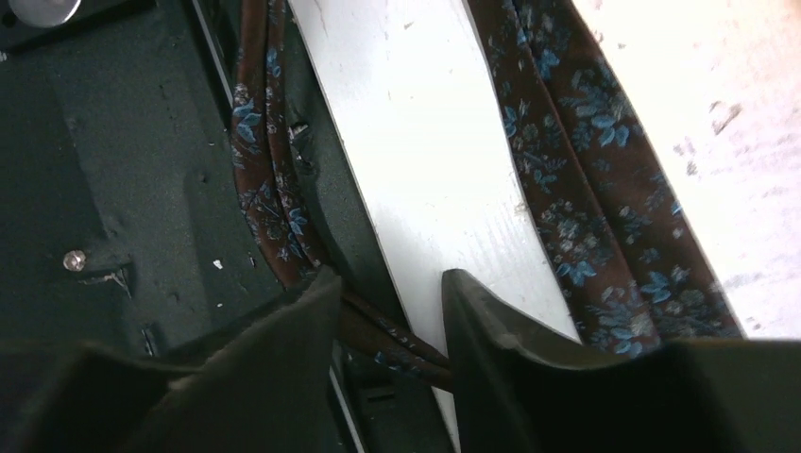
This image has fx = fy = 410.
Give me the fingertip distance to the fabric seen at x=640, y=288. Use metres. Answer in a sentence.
Distance from the claw tips to the fabric seen at x=640, y=288 is estimated at 0.098 m.
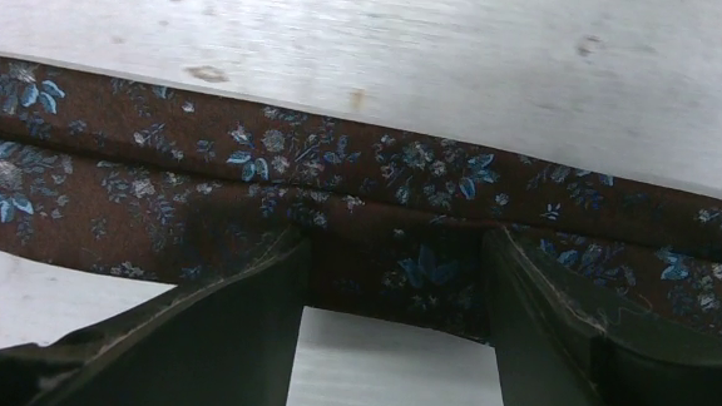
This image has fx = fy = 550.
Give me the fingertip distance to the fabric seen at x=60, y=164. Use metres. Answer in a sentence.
Distance from the claw tips to the fabric seen at x=60, y=164 is estimated at 0.096 m.
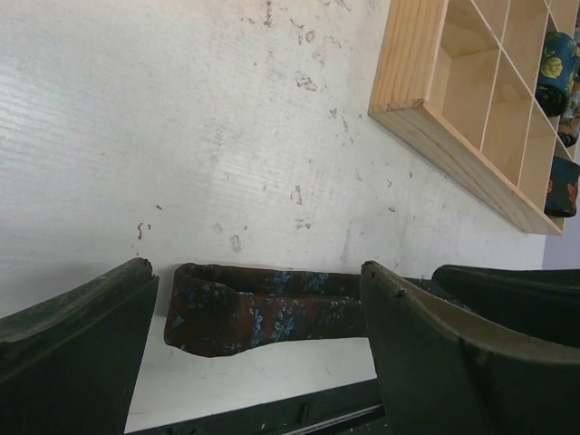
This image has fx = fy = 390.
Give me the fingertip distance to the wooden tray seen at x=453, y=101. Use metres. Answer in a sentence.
Distance from the claw tips to the wooden tray seen at x=453, y=101 is estimated at 0.334 m.
